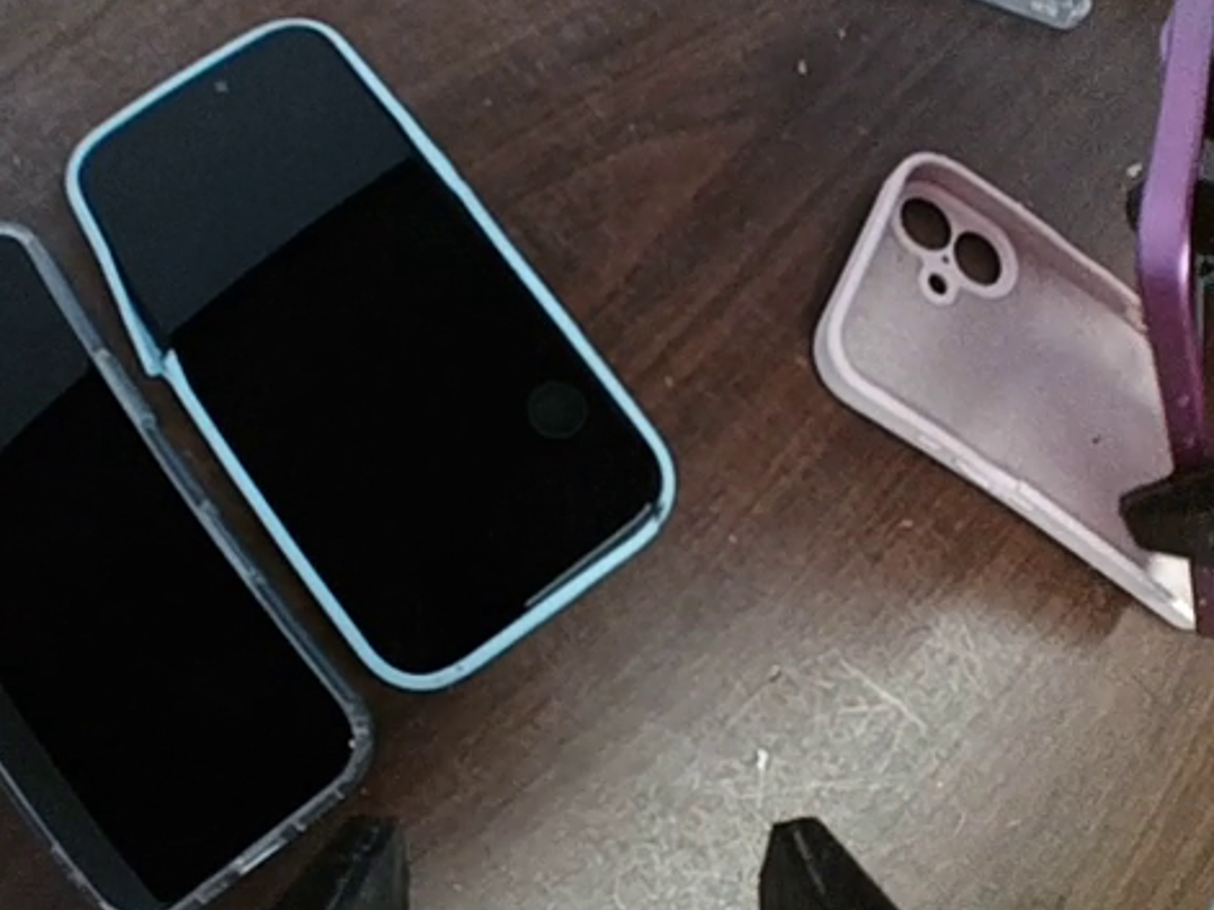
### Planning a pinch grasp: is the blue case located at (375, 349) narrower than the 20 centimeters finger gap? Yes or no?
Yes

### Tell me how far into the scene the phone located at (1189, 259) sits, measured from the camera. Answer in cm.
9.4 centimeters

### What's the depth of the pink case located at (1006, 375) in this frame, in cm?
21.0 centimeters

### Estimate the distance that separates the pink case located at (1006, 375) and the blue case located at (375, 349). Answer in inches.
6.2 inches

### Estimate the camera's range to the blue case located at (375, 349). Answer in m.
0.177 meters

